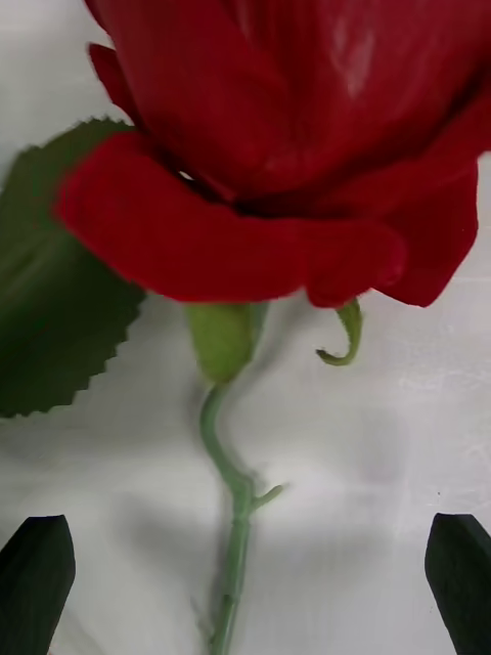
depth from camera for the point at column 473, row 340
Roughly 10.6 cm from the viewpoint.
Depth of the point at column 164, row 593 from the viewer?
Approximately 13.2 cm.
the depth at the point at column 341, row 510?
It's about 12.0 cm away.
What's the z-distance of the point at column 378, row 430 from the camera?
The depth is 11.3 cm.
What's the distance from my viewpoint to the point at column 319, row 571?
Looks like 12.6 cm.
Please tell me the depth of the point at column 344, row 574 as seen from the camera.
Its depth is about 12.5 cm.
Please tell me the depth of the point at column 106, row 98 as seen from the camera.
9.8 cm, roughly.
